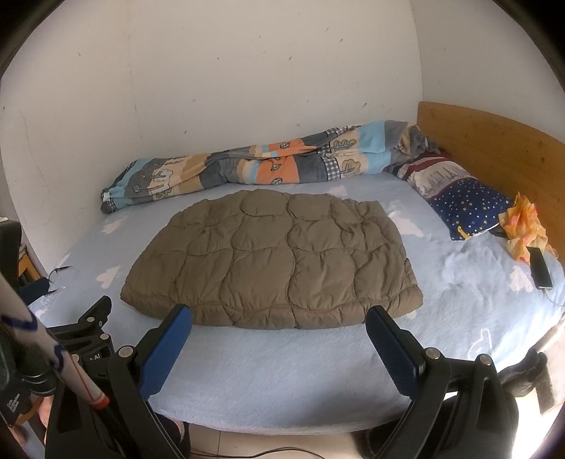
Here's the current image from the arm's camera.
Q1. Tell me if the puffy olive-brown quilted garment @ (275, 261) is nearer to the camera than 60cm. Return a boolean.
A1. true

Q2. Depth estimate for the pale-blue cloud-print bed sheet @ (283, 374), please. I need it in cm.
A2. 27.7

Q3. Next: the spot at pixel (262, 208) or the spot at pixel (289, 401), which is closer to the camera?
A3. spot at pixel (289, 401)

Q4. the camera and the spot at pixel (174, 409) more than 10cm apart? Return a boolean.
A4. true

